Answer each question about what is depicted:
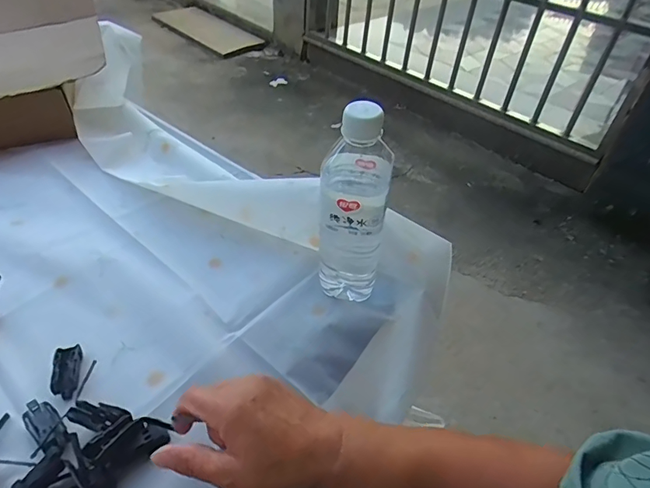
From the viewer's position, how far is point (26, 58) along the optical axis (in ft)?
2.13

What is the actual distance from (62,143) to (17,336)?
34.1 centimetres

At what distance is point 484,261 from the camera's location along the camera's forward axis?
128.9 cm

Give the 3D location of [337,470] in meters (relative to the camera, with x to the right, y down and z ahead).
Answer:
(0.009, 0.151, 0.293)

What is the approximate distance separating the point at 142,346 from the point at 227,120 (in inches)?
59.98

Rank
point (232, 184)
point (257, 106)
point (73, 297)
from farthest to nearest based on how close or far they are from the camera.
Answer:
1. point (257, 106)
2. point (232, 184)
3. point (73, 297)

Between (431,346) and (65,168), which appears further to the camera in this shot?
(431,346)

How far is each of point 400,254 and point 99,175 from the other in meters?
0.43

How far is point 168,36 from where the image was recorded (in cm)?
250.1

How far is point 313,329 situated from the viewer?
1.454 ft

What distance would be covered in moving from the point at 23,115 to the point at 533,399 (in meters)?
1.10

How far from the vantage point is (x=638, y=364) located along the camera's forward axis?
1.03 m

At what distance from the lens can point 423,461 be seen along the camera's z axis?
0.999 ft

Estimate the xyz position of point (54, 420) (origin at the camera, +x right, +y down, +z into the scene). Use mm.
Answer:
(-225, 147, 368)

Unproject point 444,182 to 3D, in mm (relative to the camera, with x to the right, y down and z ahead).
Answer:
(431, -223, 1592)

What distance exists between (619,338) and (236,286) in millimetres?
1041

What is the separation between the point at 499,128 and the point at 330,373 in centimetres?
150.7

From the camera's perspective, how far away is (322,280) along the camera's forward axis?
473 mm

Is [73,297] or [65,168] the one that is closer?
[73,297]

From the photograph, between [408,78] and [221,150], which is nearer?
[221,150]

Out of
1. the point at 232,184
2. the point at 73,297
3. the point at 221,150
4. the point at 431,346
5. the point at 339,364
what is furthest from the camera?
the point at 221,150

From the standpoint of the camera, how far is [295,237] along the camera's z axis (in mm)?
527

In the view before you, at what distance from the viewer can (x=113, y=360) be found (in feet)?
1.38
